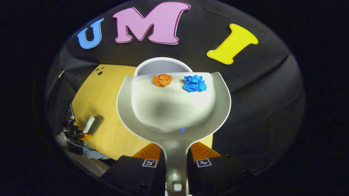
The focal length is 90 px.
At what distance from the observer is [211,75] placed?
0.183 meters

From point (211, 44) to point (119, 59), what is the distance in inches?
24.44

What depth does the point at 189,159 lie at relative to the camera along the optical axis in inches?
2.97

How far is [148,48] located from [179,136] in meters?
0.481

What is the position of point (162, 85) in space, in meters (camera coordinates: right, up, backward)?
(-0.027, 0.035, -0.184)

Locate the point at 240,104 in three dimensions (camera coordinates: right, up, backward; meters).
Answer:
(0.536, -0.039, -0.565)

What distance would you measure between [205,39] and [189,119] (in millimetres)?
374

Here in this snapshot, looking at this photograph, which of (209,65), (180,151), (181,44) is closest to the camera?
(180,151)

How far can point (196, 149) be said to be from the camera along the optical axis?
0.095 m

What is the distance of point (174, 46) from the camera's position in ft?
1.150

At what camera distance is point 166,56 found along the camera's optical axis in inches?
16.99

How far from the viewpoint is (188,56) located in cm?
40.3

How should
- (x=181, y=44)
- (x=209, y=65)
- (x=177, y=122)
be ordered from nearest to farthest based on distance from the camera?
(x=177, y=122) < (x=181, y=44) < (x=209, y=65)

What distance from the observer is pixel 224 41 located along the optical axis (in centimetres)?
25.0

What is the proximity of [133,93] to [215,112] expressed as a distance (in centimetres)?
17.8

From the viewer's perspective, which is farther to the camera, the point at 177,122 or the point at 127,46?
the point at 127,46

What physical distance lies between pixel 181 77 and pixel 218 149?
97.1 centimetres

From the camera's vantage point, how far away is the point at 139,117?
0.522 ft

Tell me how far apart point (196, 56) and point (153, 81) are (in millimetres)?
340

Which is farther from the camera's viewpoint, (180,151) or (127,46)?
(127,46)

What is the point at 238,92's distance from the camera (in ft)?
1.882

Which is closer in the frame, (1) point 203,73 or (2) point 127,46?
(1) point 203,73

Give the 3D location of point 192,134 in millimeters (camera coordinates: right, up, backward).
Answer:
(29, -64, -132)
